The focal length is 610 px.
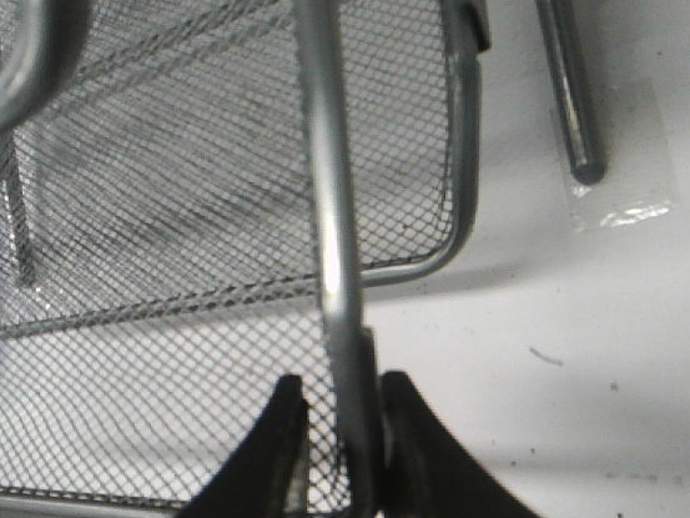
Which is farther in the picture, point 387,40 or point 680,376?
point 387,40

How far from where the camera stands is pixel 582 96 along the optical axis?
0.615ft

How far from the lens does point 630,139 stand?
18.3 cm

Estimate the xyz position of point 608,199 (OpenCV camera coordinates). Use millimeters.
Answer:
(79, -18, 186)

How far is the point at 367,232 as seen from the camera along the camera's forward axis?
226mm

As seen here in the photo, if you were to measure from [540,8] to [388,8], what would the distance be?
5.6 centimetres

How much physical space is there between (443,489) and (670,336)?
128 mm

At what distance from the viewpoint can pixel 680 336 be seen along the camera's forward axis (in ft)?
0.57

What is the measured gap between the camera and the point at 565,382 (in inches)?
7.47

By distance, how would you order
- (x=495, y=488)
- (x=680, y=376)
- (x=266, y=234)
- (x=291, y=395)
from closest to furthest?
(x=495, y=488)
(x=291, y=395)
(x=680, y=376)
(x=266, y=234)

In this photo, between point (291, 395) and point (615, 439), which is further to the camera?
point (615, 439)

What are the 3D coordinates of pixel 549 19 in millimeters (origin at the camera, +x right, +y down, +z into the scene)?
(63, -74, 191)

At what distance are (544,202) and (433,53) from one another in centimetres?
7.0

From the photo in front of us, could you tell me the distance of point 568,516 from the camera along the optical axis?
188 mm

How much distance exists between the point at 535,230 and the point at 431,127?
0.05 metres

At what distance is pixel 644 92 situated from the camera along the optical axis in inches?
7.16

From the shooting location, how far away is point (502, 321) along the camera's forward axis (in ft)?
0.66

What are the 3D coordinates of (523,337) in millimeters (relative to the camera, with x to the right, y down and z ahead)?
(57, 25, 197)

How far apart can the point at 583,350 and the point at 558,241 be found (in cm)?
3.4

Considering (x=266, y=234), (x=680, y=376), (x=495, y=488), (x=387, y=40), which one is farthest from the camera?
(x=266, y=234)

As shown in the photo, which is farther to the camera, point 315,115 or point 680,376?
point 680,376

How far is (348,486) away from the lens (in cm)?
10.6

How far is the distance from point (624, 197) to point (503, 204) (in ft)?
0.12
